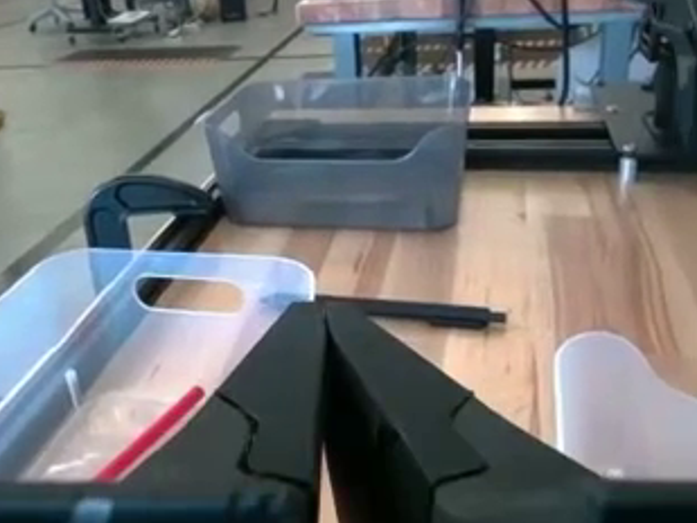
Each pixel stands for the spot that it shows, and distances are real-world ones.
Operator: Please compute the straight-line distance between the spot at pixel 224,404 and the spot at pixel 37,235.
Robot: 283.7 centimetres
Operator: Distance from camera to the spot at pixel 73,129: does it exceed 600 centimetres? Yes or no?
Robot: no
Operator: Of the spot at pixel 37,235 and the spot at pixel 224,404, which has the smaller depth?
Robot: the spot at pixel 224,404
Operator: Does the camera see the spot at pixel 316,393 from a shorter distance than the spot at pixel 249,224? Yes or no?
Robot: yes
